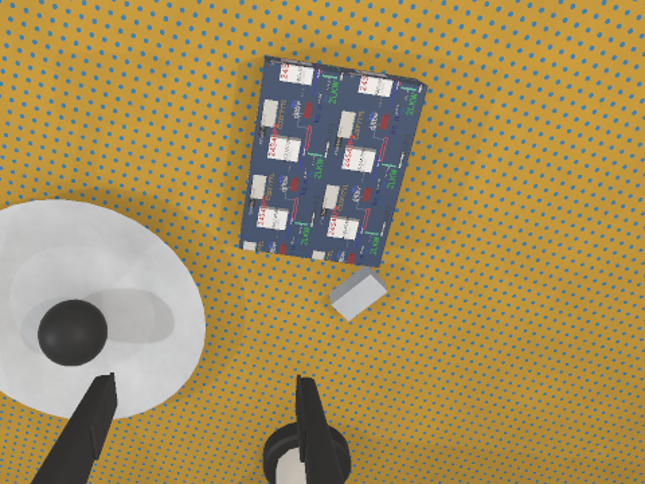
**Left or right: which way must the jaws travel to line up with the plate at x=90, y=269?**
Left.

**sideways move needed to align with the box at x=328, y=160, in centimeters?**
Right by 6.1 cm.

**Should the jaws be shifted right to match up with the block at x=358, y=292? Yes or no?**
Yes.

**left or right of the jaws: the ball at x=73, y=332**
Left.

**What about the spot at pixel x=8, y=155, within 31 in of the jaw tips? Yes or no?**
Yes.

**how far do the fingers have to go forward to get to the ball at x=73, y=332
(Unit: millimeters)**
Around 276 mm.

